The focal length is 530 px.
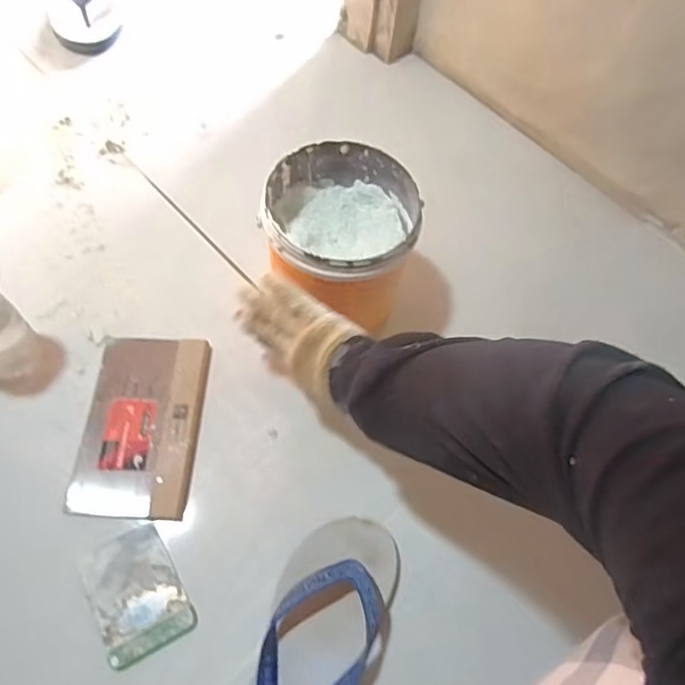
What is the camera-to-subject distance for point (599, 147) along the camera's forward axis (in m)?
0.755

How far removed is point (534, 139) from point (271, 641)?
2.527 ft

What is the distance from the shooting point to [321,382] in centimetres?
47.0

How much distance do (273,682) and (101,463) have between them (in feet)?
0.900

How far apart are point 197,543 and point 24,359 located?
0.277 meters

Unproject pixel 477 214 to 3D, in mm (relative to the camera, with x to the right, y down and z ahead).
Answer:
(186, -173, 740)

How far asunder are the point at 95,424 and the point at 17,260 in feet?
0.718

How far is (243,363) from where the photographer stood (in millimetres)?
601

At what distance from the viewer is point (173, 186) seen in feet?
2.389

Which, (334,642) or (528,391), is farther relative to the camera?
(334,642)

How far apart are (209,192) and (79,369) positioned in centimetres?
29.6

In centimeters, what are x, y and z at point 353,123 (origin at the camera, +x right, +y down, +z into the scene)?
(1.8, -33.1, 84.1)

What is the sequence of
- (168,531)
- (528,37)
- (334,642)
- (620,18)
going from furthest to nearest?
(528,37) → (620,18) → (168,531) → (334,642)

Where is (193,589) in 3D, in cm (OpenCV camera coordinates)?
(-14.5, 24.2, 49.5)

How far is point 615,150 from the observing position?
74.5 cm

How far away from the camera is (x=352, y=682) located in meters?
0.441

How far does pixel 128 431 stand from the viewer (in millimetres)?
554

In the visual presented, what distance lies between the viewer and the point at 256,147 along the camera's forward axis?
2.658 ft

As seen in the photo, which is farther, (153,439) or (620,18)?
(620,18)

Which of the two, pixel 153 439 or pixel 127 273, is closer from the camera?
pixel 153 439

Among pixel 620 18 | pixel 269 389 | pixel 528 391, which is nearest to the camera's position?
pixel 528 391

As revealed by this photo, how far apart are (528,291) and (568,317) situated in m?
0.062

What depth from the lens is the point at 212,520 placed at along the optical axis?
0.530 metres
